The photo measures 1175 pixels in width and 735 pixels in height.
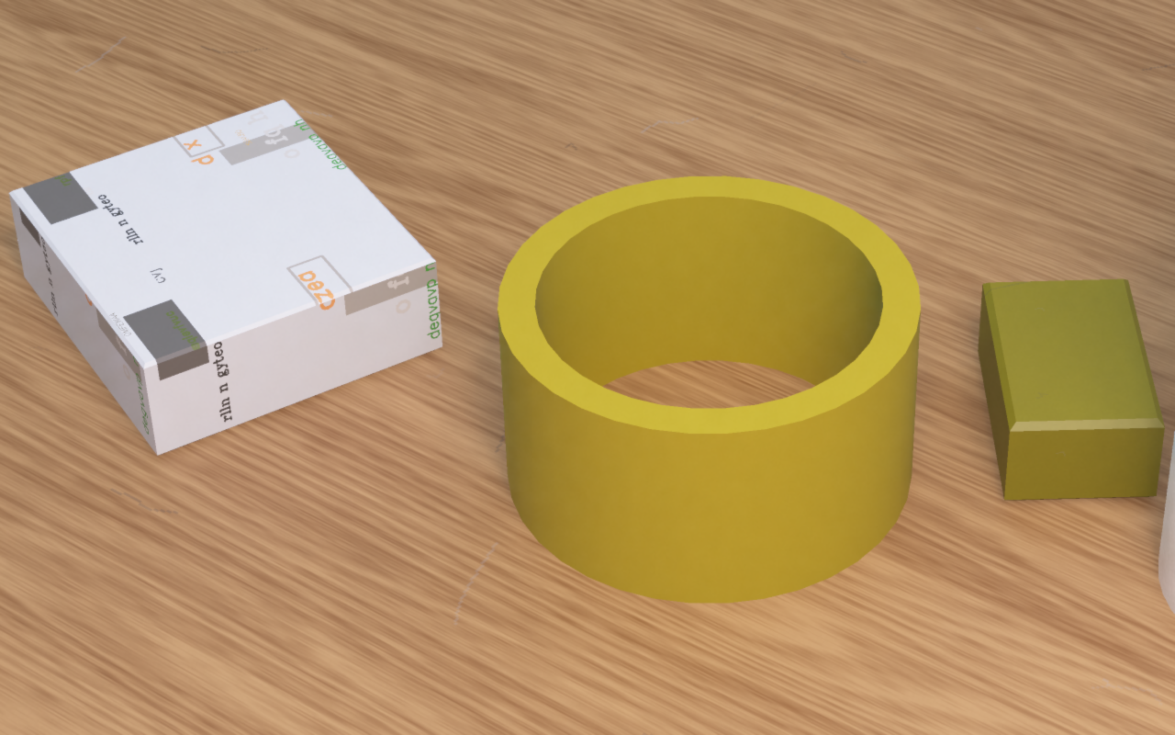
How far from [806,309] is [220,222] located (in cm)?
14.2

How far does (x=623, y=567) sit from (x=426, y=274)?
0.097m

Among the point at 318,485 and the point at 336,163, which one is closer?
the point at 318,485

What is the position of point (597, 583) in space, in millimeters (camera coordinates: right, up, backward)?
(2, -47, -641)

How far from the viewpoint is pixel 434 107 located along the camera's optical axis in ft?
2.586

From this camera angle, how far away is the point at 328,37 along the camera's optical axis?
817 mm

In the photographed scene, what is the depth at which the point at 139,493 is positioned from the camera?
669 mm

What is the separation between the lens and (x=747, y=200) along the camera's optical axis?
2.197ft

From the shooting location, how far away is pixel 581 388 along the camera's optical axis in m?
0.618

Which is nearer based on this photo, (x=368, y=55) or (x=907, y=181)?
(x=907, y=181)

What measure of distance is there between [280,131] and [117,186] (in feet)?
0.145

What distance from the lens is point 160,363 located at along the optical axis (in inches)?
26.12

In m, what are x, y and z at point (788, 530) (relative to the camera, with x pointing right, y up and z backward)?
(0.043, -0.035, -0.626)

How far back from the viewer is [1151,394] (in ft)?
2.133

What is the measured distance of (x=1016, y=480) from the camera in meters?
0.653

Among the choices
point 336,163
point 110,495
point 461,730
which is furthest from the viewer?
point 336,163

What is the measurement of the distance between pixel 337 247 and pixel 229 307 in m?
0.032
